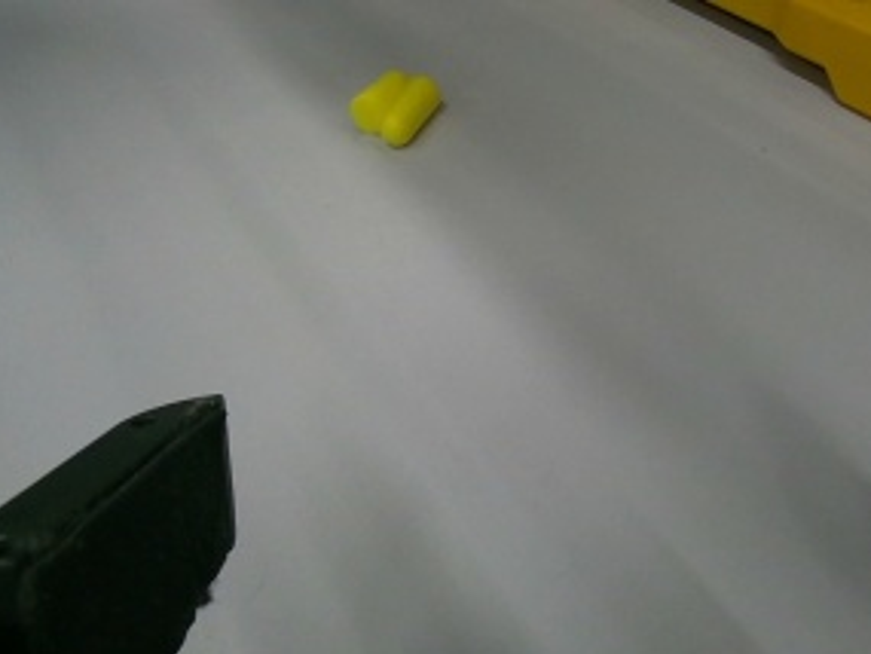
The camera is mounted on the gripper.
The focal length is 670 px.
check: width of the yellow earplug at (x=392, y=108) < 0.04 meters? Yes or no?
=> yes
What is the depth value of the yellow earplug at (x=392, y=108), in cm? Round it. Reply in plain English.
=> The yellow earplug at (x=392, y=108) has a depth from the camera of 21 centimeters.
